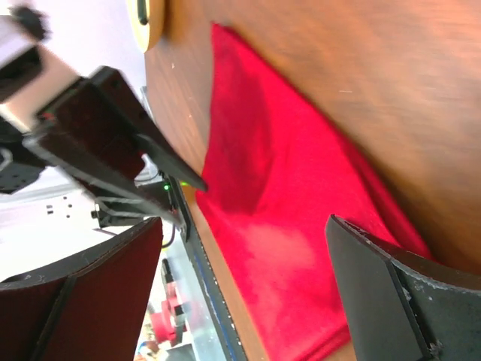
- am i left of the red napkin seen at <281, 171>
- yes
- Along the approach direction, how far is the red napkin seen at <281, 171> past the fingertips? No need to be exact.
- about 5 centimetres
